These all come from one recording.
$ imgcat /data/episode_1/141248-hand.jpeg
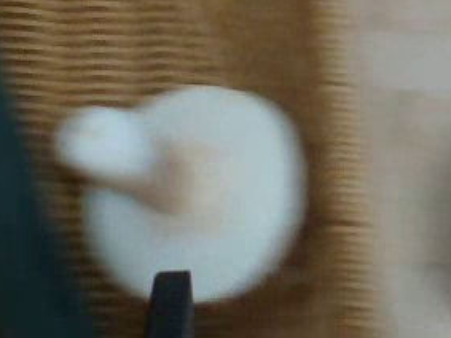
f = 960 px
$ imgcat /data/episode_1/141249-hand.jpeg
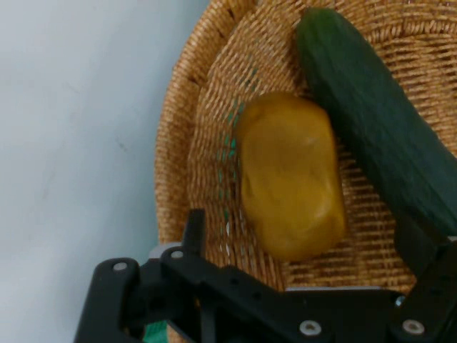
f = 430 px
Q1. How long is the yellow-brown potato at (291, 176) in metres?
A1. Measured along its longest side, the yellow-brown potato at (291, 176) is about 0.090 m.

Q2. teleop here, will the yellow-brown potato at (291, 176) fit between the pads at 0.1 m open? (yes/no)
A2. yes

